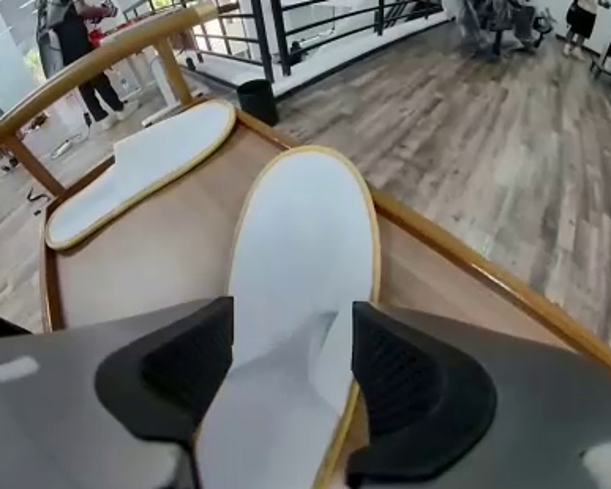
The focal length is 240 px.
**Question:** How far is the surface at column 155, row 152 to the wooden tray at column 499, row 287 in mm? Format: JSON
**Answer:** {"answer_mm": 365}

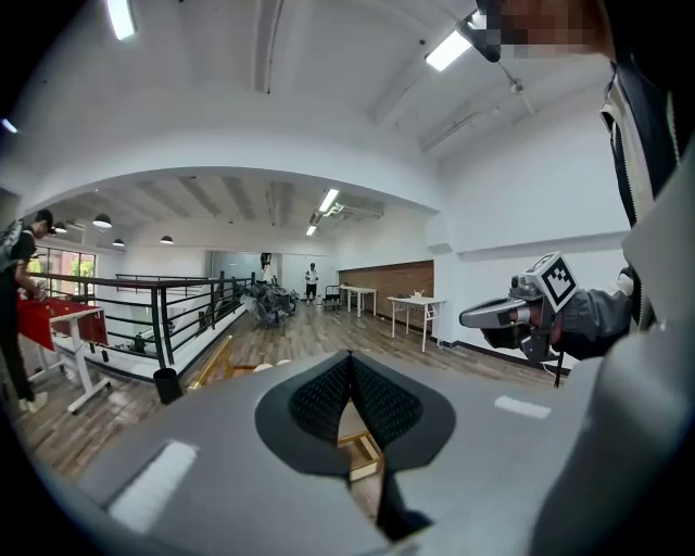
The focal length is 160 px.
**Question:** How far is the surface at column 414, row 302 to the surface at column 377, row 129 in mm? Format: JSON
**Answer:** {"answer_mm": 2573}

